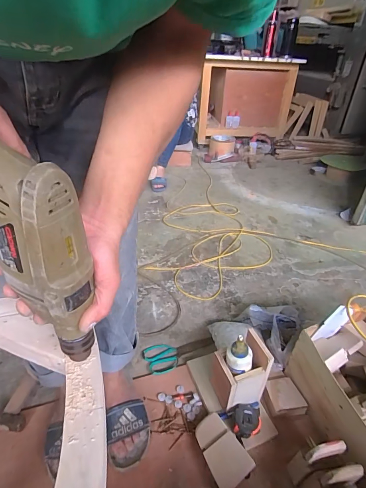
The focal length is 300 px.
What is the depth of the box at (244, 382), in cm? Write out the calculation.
Opposite edges: (249, 328), (249, 404)
True size across the line of sight ≈ 19.4 cm
Size in pixels = 404 − 328 = 76 px
Depth = focal length × true size / size in pixels = 300 × 19.4 / 76 = 76.6 cm
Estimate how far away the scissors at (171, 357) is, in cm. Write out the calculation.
Opposite edges: (146, 362), (213, 343)
True size across the line of sight ≈ 21.8 cm
Size in pixels = √((213 − 146)² + (362 − 343)²) = 70 px
Depth = focal length × true size / size in pixels = 300 × 21.8 / 70 = 93.4 cm
